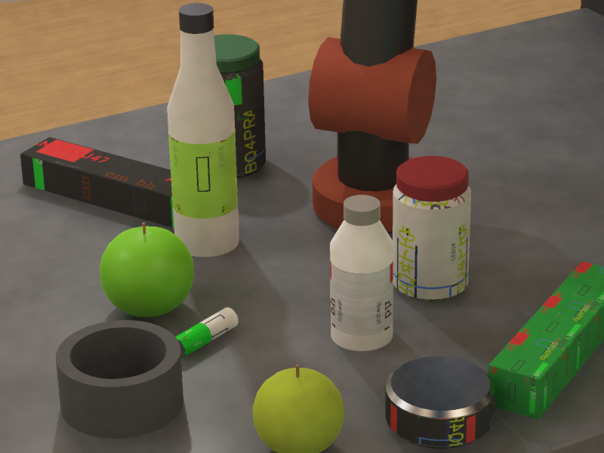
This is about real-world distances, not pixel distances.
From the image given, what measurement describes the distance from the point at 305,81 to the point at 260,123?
236 millimetres

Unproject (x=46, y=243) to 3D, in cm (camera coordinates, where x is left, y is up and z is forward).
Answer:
(23.9, -1.6, 165.5)

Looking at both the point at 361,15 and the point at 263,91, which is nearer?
the point at 361,15

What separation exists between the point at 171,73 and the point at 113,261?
2570mm

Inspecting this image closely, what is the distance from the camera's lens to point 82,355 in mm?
1421

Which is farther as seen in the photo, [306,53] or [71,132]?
[306,53]

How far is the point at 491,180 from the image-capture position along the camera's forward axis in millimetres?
1755

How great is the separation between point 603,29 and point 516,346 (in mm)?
787

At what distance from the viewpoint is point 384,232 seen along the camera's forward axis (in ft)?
4.762

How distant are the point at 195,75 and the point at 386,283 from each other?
0.261 metres

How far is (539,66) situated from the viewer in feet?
6.578

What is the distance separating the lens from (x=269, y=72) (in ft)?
13.228

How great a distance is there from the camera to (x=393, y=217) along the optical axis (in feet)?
5.036

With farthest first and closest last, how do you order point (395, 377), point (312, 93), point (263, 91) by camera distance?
1. point (263, 91)
2. point (312, 93)
3. point (395, 377)

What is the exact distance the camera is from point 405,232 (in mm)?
1521

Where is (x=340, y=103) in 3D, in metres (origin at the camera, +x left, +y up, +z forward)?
(-0.035, 0.112, 1.617)

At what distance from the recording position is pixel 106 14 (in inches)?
171.94
